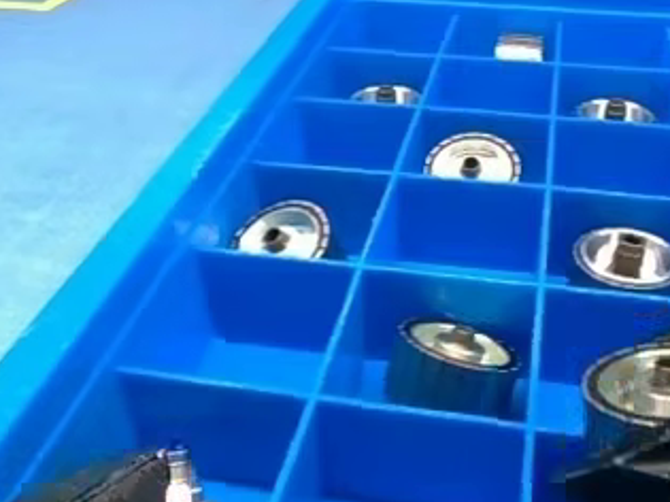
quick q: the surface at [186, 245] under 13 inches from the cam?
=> yes
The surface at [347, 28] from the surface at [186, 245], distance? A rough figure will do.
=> The segment joining the surface at [347, 28] and the surface at [186, 245] has a length of 8 inches.
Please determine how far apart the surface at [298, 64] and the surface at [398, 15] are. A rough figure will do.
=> The surface at [298, 64] and the surface at [398, 15] are 4 inches apart.
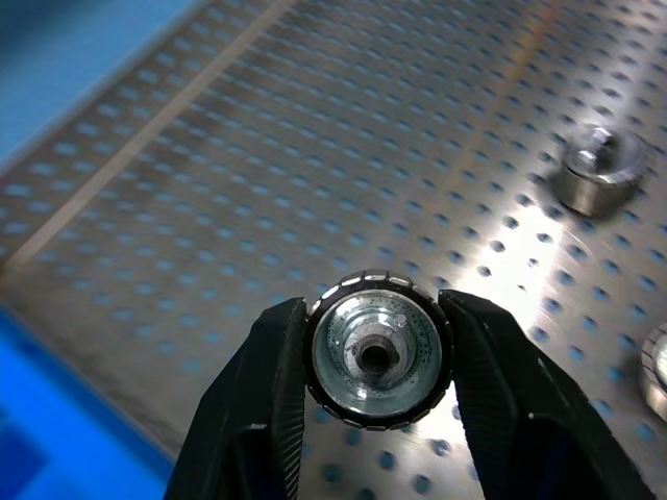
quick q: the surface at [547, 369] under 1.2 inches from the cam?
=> no
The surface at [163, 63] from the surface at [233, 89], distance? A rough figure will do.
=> The segment joining the surface at [163, 63] and the surface at [233, 89] has a length of 2 inches.
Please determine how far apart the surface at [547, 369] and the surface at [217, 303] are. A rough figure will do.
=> The surface at [547, 369] and the surface at [217, 303] are 7 inches apart.
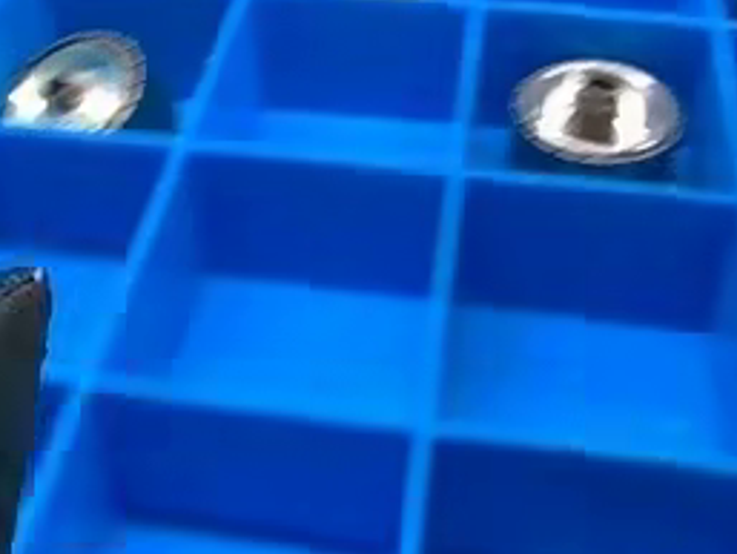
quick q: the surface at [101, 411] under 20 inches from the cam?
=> yes
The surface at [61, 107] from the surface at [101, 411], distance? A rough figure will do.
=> The segment joining the surface at [61, 107] and the surface at [101, 411] has a length of 3 inches.
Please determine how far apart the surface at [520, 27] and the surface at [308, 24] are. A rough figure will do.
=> The surface at [520, 27] and the surface at [308, 24] are 2 inches apart.
